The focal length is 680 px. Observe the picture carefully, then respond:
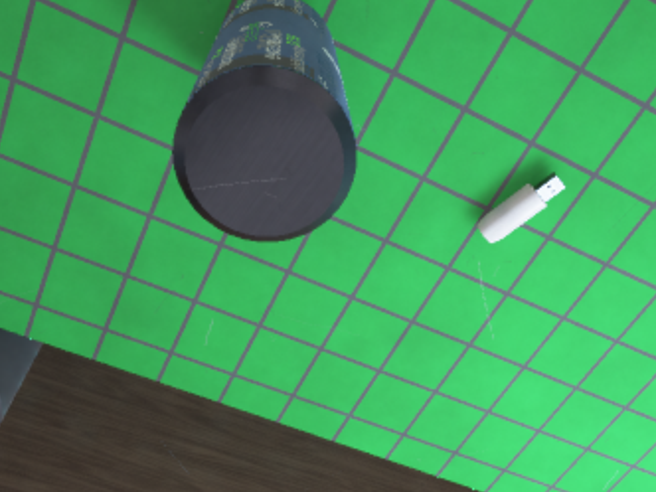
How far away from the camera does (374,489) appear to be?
2.869 feet

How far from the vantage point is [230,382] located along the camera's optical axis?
1.311ft

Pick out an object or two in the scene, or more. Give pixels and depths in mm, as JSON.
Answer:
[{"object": "can", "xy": [267, 125], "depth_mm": 190}, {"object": "plug", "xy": [518, 208], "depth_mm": 342}]

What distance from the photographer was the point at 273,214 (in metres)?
0.203

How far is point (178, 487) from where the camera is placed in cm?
73.2

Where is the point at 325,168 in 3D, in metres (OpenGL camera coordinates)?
(-0.001, 0.022, -0.197)

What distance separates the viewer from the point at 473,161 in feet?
1.120

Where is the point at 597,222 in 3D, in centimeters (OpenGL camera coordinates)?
(14.1, 1.2, -36.0)

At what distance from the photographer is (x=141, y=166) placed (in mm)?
336

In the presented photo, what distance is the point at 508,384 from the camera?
1.342 ft

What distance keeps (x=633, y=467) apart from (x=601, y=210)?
0.649ft

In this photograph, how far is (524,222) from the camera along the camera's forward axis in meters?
0.358
